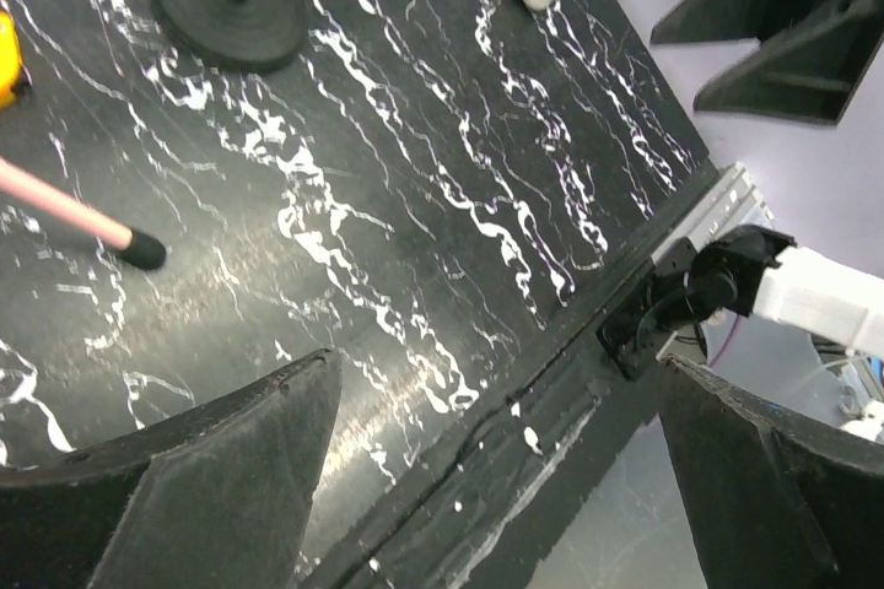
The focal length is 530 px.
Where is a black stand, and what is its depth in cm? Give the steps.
Pixel: (244, 36)
Opposite edges: (170, 36), (306, 36)
Size in the image = 306 - 170 = 136 px
True size ≈ 9.8 cm
Distance from the camera = focal length · true size / size in the image = 530 · 9.8 / 136 = 38.2 cm
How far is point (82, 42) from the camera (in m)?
0.352
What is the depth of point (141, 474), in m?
0.069
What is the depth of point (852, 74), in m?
0.281
